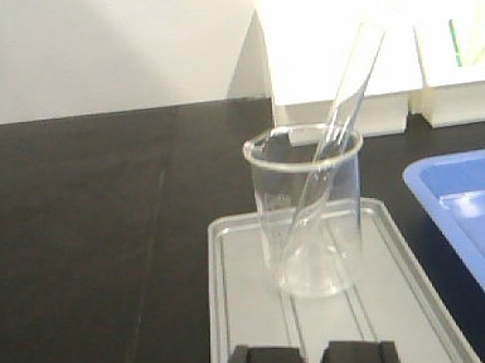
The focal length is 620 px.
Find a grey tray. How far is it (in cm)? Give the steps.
Position in the image: (393, 304)
Edges: (211, 305), (439, 299)
Apparent span = √((439 − 211)² + (305 − 299)²) = 228 px
True span ≈ 14.7 cm
Distance from the camera = focal length × true span ÷ apparent span = 620 × 14.7 ÷ 228 = 40.0 cm
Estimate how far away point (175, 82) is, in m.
0.83
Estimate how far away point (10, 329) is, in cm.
41.0
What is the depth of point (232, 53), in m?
0.82
